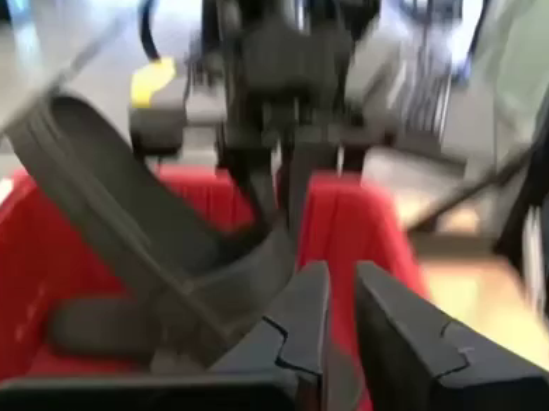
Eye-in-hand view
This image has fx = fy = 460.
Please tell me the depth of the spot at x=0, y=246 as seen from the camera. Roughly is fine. 46 cm.
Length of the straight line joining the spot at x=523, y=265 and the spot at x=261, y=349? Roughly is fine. Just about 79 cm.
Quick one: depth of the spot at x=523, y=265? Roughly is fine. Around 74 cm.
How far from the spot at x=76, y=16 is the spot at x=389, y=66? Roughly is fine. Close to 404 cm.
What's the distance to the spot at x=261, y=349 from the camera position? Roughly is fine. The depth is 7 cm.
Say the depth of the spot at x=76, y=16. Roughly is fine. The spot at x=76, y=16 sits about 436 cm away.
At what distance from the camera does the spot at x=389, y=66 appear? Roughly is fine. That's 128 cm.
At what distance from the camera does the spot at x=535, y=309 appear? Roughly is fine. 70 cm or so.
